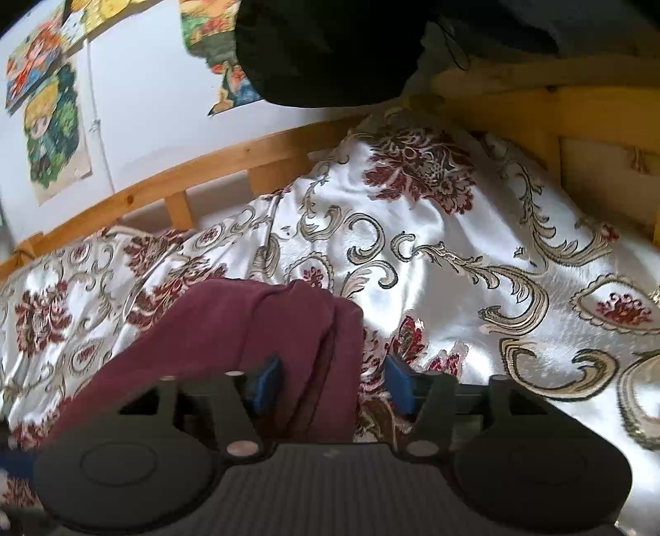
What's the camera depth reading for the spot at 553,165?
Maybe 0.249 meters.
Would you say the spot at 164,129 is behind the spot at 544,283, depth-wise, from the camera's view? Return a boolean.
true
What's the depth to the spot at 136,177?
I'd say 0.563 meters.
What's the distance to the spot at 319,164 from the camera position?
It's about 0.461 meters away.
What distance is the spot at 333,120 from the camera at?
0.506 meters or so.
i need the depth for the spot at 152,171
Roughly 0.562 meters from the viewpoint.
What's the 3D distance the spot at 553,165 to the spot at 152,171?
~0.726 meters
